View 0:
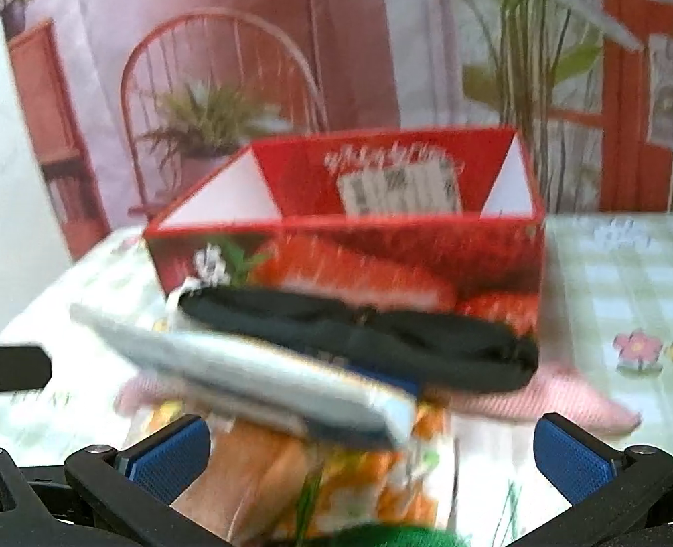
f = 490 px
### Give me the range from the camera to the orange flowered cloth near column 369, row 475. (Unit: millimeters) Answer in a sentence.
The camera is separated from the orange flowered cloth near column 369, row 475 by 261 mm.

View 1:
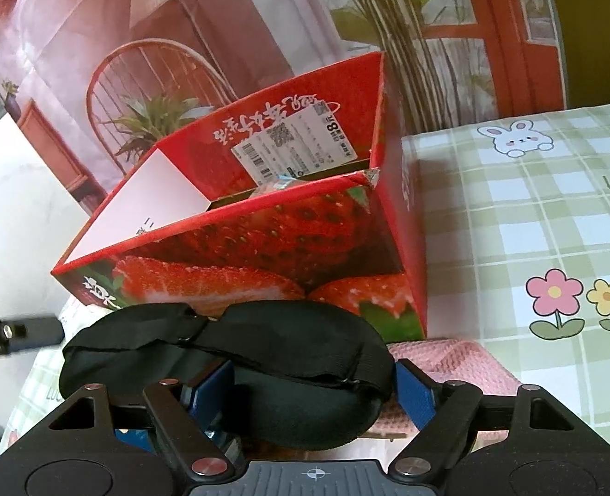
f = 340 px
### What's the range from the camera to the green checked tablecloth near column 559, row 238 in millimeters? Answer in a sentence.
In camera coordinates, the green checked tablecloth near column 559, row 238 has a depth of 210 mm.

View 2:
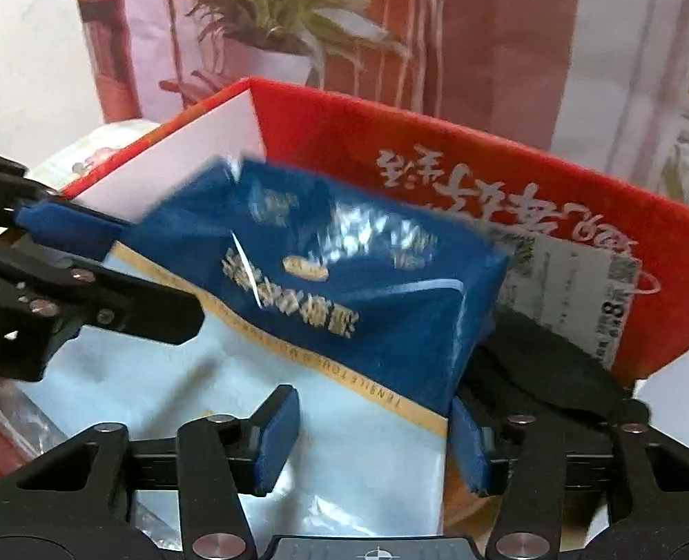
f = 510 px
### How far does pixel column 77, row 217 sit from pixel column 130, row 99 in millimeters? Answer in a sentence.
Between pixel column 130, row 99 and pixel column 77, row 217, the distance is 751 mm.

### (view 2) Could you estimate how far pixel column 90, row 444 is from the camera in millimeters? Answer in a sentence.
The distance from the camera to pixel column 90, row 444 is 81 mm.

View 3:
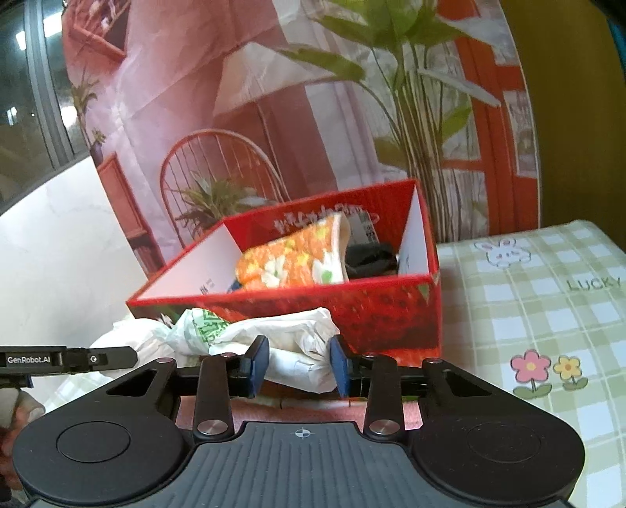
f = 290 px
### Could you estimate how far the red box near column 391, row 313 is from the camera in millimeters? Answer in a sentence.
The depth of the red box near column 391, row 313 is 177 mm.

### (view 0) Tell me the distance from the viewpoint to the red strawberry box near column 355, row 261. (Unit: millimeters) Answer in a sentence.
The red strawberry box near column 355, row 261 lies at roughly 351 mm from the camera.

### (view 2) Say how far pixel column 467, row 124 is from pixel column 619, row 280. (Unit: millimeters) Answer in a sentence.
The vector from pixel column 467, row 124 to pixel column 619, row 280 has a length of 252 mm.

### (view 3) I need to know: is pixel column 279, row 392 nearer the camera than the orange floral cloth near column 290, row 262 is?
Yes

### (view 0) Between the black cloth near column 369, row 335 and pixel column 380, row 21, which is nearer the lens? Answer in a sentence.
The nearer to the camera, of pixel column 380, row 21 and the black cloth near column 369, row 335, is the black cloth near column 369, row 335.

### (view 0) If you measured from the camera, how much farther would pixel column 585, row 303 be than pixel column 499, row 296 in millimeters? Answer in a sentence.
Along the viewing axis, pixel column 585, row 303 lies beyond pixel column 499, row 296 by 82 mm.

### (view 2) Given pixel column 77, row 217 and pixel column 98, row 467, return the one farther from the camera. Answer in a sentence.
Of the two, pixel column 77, row 217 and pixel column 98, row 467, the farther is pixel column 77, row 217.

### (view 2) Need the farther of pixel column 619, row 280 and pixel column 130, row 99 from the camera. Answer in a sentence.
Checking pixel column 619, row 280 against pixel column 130, row 99, the farther from the camera turns out to be pixel column 130, row 99.

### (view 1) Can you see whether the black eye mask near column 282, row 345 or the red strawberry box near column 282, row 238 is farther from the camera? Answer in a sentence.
From the camera's viewpoint, the farther of the black eye mask near column 282, row 345 and the red strawberry box near column 282, row 238 is the red strawberry box.

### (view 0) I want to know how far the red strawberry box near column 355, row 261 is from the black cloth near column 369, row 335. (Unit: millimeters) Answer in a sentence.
The Euclidean distance from the red strawberry box near column 355, row 261 to the black cloth near column 369, row 335 measures 60 mm.

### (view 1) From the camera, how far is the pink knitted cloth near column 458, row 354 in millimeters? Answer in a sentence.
The image puts the pink knitted cloth near column 458, row 354 at a depth of 176 mm.

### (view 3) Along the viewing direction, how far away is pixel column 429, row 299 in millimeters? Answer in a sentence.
Seen from the camera, pixel column 429, row 299 lies at a depth of 163 mm.

